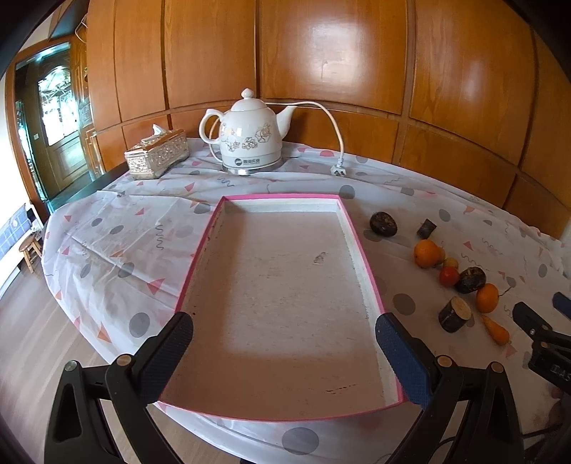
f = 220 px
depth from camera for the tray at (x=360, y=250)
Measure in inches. 9.4 inches
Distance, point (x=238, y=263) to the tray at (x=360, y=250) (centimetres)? 14.2 centimetres
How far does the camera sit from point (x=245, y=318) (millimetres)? 203 millimetres
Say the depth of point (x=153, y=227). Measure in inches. 12.8 inches
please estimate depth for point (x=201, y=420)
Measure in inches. 5.4 inches
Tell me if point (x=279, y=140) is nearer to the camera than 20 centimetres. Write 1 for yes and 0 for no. 0
